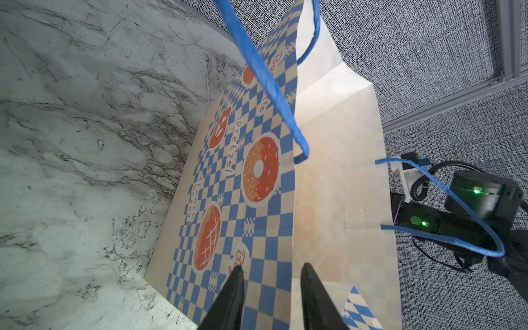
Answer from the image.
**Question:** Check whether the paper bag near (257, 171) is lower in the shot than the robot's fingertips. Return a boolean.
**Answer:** False

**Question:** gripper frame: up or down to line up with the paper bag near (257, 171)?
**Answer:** Up

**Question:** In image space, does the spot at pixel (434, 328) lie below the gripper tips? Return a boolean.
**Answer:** True

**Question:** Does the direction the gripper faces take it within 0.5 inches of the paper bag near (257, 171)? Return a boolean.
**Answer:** False

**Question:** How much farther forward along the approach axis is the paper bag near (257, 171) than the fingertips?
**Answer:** About 2.1 inches

